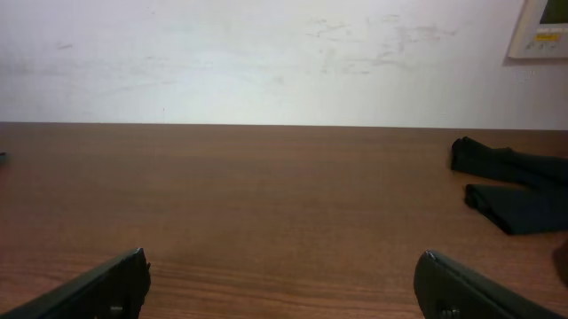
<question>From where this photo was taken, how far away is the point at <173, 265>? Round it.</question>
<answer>31 cm.</answer>
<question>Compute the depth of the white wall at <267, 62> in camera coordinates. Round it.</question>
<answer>57 cm.</answer>
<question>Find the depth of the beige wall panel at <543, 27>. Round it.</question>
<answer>48 cm.</answer>
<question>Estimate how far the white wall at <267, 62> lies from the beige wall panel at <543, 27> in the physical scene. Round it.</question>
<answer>48 cm.</answer>
